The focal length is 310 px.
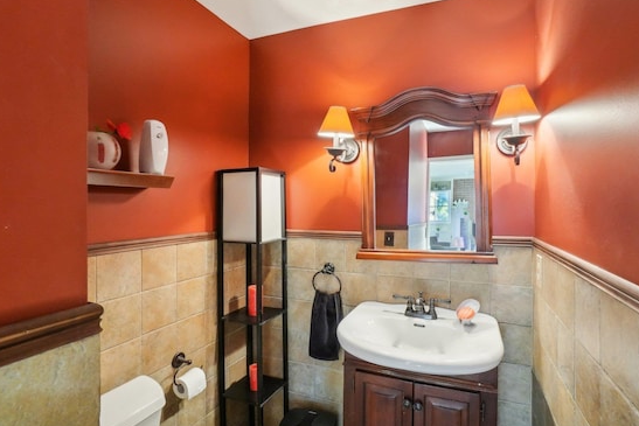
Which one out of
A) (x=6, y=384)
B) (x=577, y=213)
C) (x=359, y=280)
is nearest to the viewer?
(x=6, y=384)

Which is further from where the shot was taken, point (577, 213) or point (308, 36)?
point (308, 36)

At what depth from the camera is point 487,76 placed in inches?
62.0

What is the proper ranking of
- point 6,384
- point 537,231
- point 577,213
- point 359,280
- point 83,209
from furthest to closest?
point 359,280
point 537,231
point 577,213
point 83,209
point 6,384

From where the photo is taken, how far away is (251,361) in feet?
6.79

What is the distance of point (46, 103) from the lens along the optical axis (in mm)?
612

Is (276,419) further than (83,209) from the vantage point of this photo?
Yes

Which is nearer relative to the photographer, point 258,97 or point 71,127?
point 71,127

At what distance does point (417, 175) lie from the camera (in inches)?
67.0

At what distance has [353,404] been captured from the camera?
1.45 metres

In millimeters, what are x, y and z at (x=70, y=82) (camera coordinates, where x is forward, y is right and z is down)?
(648, -493, -262)

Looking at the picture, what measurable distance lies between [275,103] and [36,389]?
1811 mm

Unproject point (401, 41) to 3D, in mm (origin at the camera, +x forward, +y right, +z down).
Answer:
(1749, 478, -995)

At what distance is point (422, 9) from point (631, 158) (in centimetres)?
146

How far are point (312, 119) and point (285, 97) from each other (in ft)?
0.83

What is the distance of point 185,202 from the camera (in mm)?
1688

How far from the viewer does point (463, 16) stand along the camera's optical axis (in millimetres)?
1611

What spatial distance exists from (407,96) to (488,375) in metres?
1.38

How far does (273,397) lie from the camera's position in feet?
6.75

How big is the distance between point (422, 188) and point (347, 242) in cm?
54

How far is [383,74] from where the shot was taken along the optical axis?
1789 millimetres

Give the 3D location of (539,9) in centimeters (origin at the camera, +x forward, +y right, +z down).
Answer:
(138, 104, -96)

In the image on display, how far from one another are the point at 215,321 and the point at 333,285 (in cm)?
71
